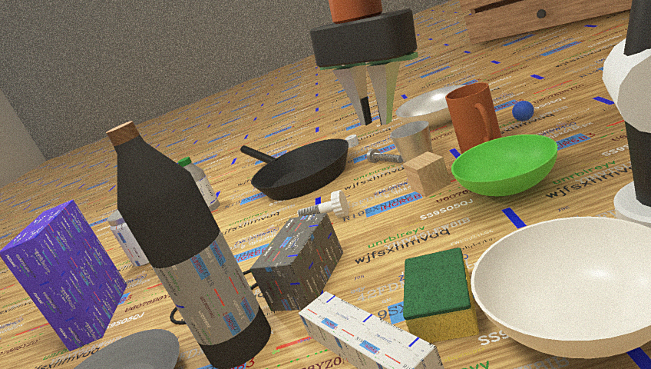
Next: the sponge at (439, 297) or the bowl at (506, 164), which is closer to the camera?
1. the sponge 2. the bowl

1. the sponge

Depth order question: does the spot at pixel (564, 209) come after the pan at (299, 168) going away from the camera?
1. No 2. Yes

1. No

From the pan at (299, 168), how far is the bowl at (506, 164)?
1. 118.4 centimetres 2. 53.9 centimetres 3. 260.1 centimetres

2. 53.9 centimetres

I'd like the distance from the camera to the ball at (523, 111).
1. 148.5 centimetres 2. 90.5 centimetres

2. 90.5 centimetres

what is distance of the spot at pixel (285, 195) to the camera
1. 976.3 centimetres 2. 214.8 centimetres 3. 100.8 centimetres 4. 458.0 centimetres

3. 100.8 centimetres

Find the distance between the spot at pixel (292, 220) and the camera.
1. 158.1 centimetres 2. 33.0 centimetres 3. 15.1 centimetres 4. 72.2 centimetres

4. 72.2 centimetres

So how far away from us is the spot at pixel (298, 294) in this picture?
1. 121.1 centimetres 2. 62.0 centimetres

2. 62.0 centimetres

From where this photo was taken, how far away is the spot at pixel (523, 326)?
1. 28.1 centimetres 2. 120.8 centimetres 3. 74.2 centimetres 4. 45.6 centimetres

4. 45.6 centimetres

